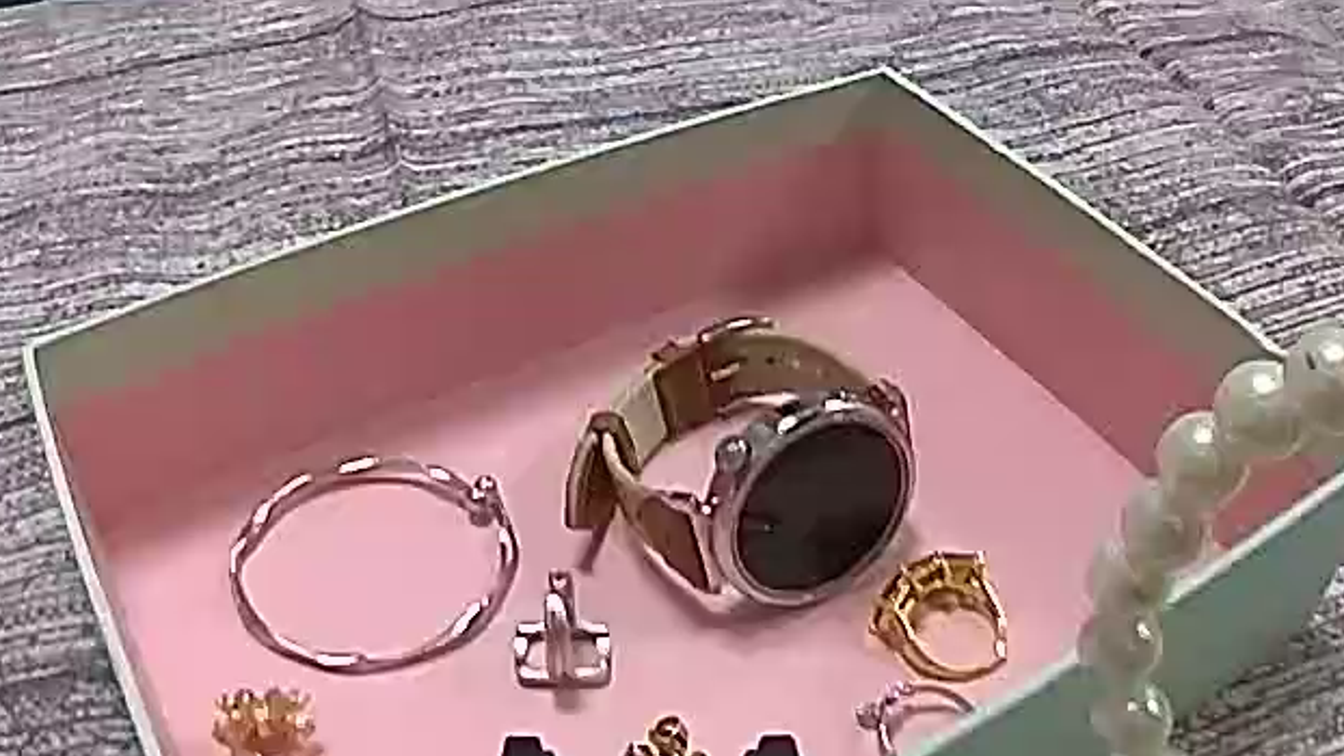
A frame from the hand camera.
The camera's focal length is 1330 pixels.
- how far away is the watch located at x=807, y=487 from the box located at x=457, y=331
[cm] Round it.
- roughly 8 cm
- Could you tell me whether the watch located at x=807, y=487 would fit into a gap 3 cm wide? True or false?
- false
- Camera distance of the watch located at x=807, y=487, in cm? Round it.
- roughly 23 cm
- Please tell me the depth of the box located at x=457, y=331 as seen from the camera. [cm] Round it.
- roughly 27 cm
